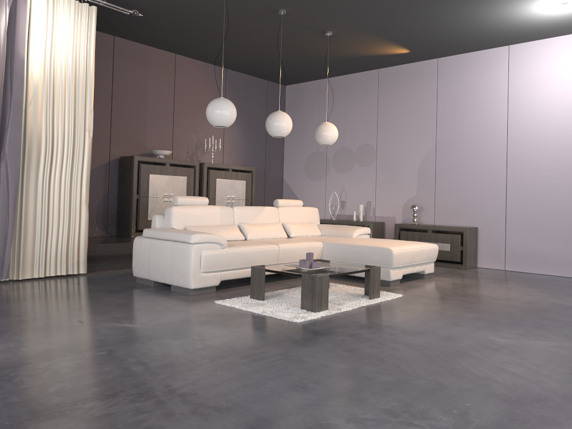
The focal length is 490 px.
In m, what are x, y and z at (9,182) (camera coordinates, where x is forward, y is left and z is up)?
(4.51, 2.52, 0.07)

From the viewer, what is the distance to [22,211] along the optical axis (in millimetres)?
4721

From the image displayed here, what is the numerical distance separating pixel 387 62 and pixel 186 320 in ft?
18.2

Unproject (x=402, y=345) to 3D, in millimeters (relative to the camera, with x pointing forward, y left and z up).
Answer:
(2918, -687, -917)

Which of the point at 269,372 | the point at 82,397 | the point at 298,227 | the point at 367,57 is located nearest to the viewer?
the point at 82,397

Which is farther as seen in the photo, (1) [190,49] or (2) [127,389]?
(1) [190,49]

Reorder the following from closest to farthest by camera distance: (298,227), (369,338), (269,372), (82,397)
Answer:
(82,397) → (269,372) → (369,338) → (298,227)

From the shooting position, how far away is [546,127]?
20.6 feet

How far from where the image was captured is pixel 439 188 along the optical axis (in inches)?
283

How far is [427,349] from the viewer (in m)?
2.85

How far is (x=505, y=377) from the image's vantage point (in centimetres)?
241

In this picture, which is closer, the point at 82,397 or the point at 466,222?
the point at 82,397

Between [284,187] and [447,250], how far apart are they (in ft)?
11.4

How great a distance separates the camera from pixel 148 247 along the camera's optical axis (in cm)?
462

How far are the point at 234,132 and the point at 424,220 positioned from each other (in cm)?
340

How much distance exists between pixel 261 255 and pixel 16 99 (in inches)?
106

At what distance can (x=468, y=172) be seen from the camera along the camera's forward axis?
272 inches

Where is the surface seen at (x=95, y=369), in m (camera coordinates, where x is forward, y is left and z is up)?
(2.37, 0.91, -0.86)

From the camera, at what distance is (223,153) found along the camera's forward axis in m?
8.15

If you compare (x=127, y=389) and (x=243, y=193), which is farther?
(x=243, y=193)

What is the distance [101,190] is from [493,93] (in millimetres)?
5432

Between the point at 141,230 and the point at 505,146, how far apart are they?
508 cm

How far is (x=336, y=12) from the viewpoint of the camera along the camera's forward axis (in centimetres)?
564
